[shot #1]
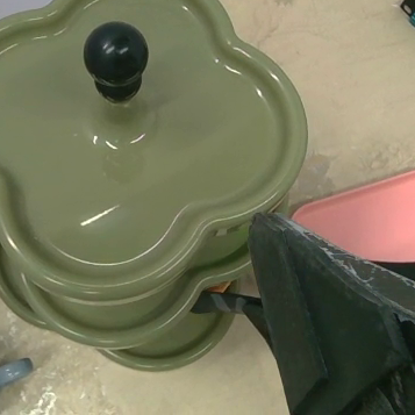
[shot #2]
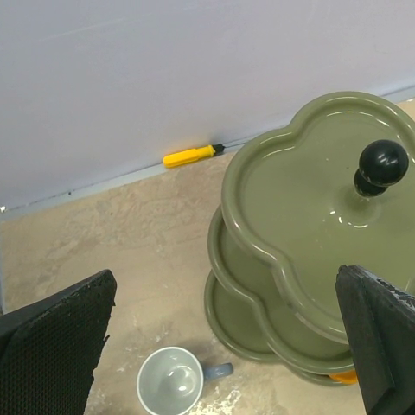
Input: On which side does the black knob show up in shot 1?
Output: left
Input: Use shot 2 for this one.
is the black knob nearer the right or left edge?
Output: right
